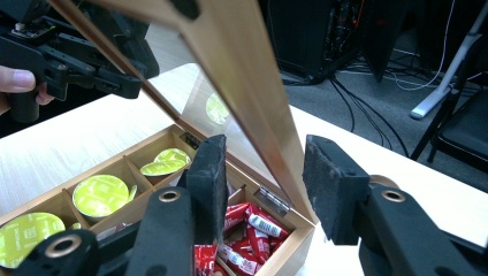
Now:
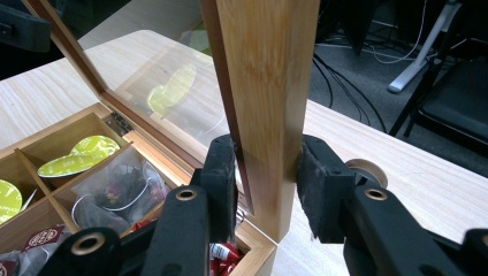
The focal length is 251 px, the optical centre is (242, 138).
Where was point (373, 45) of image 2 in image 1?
[395, 72]
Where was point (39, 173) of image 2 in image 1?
[142, 172]
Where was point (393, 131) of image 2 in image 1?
[414, 156]
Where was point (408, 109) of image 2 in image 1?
[428, 135]
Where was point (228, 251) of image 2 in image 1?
[280, 229]
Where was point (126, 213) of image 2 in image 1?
hidden
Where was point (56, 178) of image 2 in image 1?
[154, 177]
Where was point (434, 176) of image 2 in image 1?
[442, 191]
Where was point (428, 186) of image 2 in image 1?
[437, 199]
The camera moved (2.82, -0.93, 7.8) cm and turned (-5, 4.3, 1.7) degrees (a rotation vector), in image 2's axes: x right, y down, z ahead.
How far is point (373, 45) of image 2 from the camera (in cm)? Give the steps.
Match in image 1: (395, 72)
Lens distortion: small
Without the rotation = (395, 72) rotated by (5, -4.3, -1.7) degrees = (372, 47)
Parallax in y = 47 - 45 = 2 px, too small to triangulate
Depth ≈ 185.8 cm
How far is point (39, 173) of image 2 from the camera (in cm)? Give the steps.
Match in image 1: (142, 172)
Lens distortion: small
Without the rotation = (142, 172) rotated by (5, -4.3, -1.7) degrees = (121, 154)
Parallax in x = 121 - 39 = 82 px
Pixels from centre = 121 - 242 = -121 px
Depth = (focal length · move right - pixels from centre · move ahead) / parallax = (251 · 2.82 - (-121) · 7.8) / 82 = (707.82 - (-943.8)) / 82 = 1651.62 / 82 = 20.1 cm
